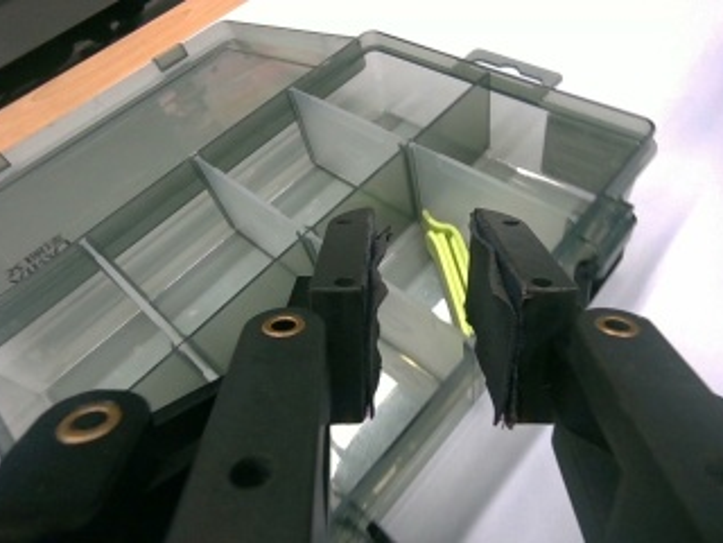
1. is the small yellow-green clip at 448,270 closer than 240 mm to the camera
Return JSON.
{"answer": true}
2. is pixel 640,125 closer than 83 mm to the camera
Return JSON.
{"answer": false}
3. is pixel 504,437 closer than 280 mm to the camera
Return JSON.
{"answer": true}
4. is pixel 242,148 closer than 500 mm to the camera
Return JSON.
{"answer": true}
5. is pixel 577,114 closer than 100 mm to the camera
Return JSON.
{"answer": false}
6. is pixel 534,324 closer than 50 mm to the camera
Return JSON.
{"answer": false}
